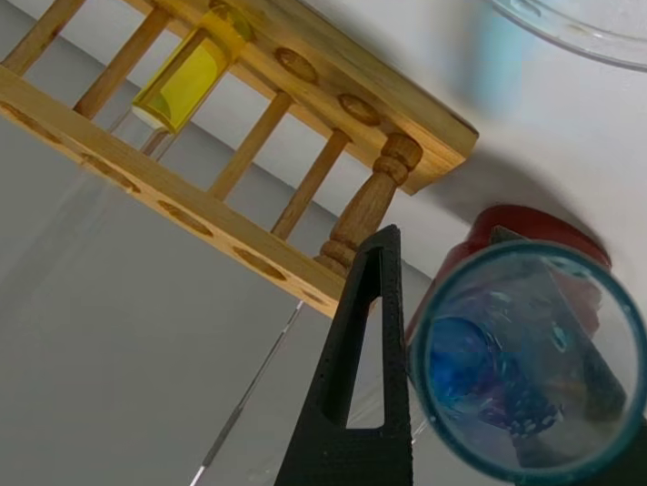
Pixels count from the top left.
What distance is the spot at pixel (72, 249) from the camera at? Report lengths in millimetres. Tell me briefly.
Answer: Around 402mm.
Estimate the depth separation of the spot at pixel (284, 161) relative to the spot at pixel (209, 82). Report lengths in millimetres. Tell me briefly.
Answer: 162mm farther.
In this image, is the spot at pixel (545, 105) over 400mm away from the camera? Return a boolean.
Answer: False
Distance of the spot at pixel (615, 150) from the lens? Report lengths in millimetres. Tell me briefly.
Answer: Approximately 189mm.
